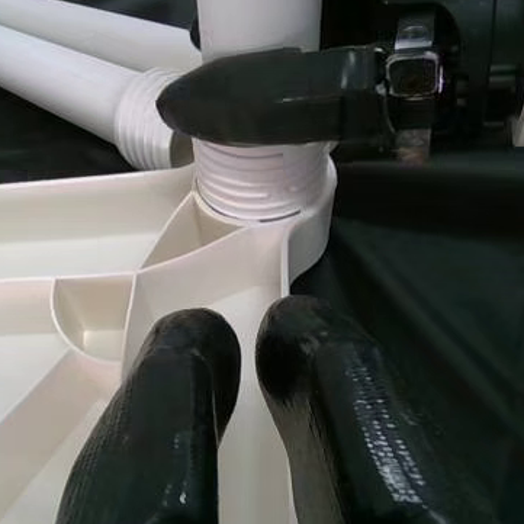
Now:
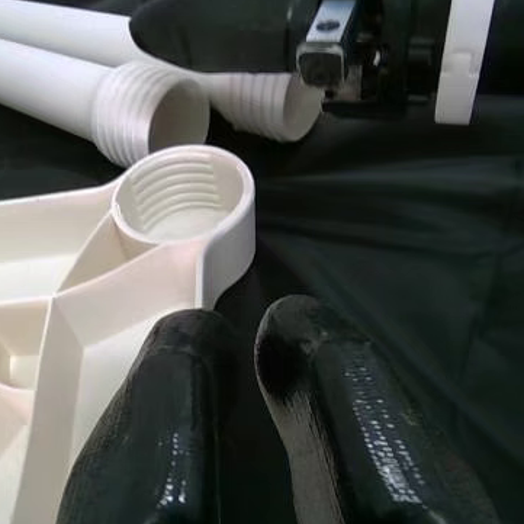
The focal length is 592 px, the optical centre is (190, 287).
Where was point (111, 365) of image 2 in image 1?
hidden
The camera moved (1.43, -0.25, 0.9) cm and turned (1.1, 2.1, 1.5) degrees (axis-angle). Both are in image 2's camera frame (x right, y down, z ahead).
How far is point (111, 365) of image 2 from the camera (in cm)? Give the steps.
Match in image 1: hidden, so can't triangulate
Depth by eye ≈ 18.6 cm
